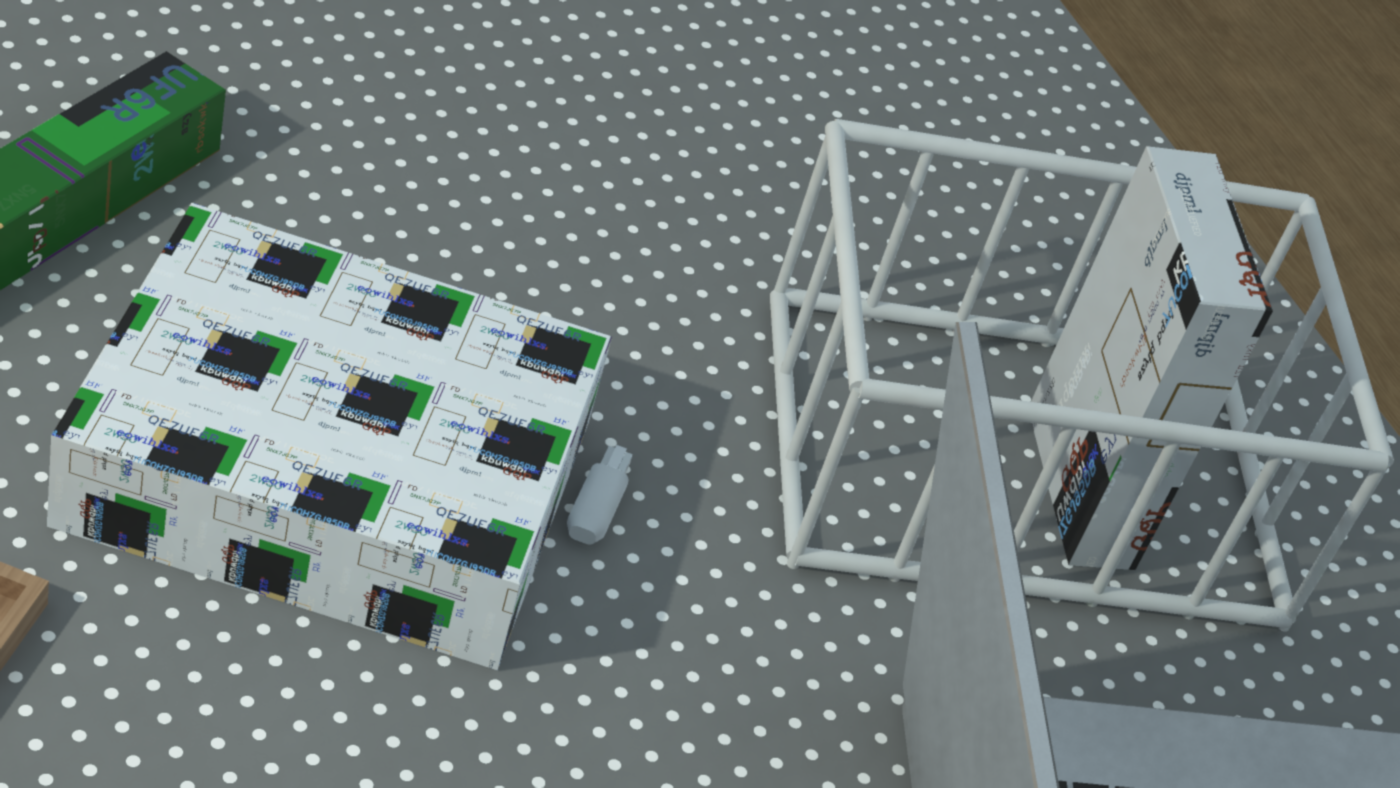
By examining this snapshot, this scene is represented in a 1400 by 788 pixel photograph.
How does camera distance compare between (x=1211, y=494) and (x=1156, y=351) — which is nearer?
(x=1156, y=351)

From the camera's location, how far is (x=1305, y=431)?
125.3 cm

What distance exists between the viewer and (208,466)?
0.998m

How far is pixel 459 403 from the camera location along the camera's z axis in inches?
41.47

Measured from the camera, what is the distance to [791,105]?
1.349m

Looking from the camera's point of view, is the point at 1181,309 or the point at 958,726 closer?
the point at 958,726

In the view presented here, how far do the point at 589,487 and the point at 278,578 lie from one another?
0.499 feet

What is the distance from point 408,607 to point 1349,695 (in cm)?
44.0

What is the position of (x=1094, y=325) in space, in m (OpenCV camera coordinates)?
(0.184, -0.032, 1.141)

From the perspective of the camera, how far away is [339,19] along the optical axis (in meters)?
1.315

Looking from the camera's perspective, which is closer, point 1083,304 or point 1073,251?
point 1083,304

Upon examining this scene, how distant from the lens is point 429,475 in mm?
1021

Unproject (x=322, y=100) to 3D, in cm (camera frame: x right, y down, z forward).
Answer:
(-19.5, -15.2, 126.5)

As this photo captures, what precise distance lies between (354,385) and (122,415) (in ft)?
0.326

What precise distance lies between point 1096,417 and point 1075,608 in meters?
0.124

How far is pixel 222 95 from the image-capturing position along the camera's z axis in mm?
1193

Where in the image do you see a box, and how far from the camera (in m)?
(329,434), 1.024 m

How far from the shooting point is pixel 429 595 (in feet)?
3.307
